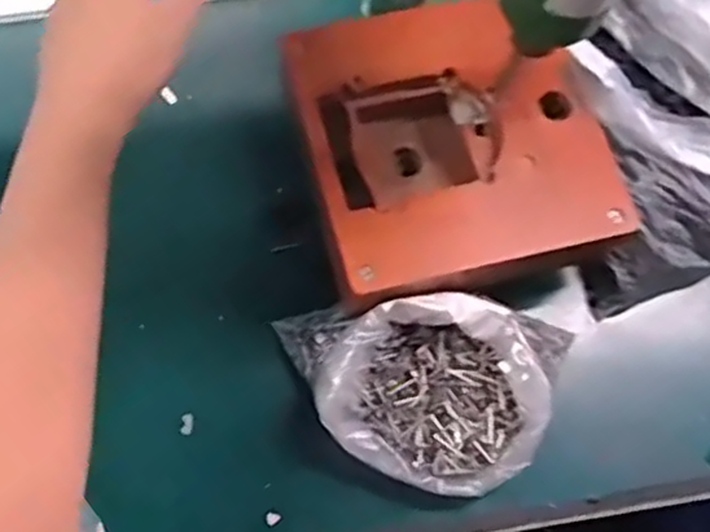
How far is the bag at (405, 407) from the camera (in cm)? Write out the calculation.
Endpoints: (278, 337), (573, 337)
Physical size ~ 15.4 cm
Apparent size = 573 - 278 = 295 px
Focal length ~ 810 px
Depth = focal length * physical size / apparent size = 810 * 15.4 / 295 = 42.3 cm
